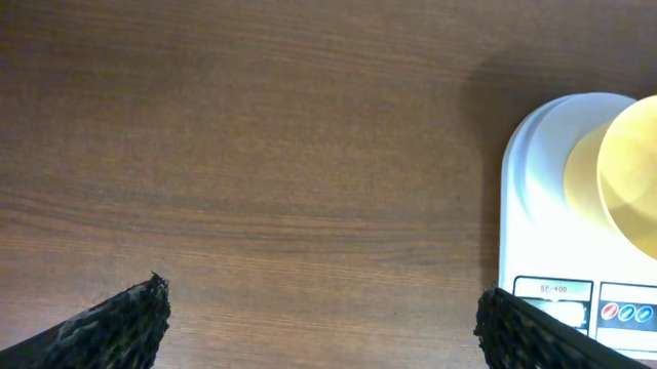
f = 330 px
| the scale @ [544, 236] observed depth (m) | 0.273 |
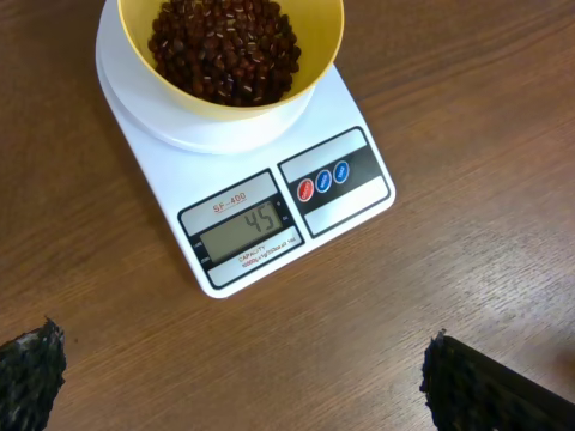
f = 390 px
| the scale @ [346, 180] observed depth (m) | 0.274 |
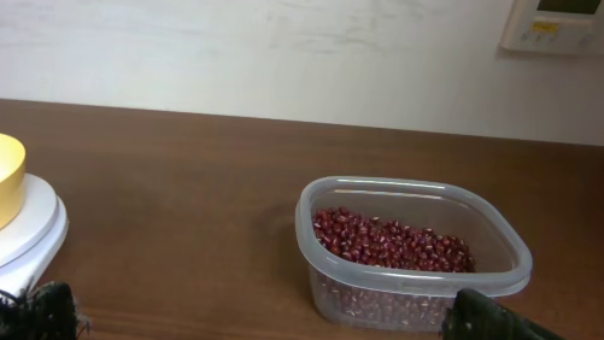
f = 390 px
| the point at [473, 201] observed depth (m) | 0.340 |
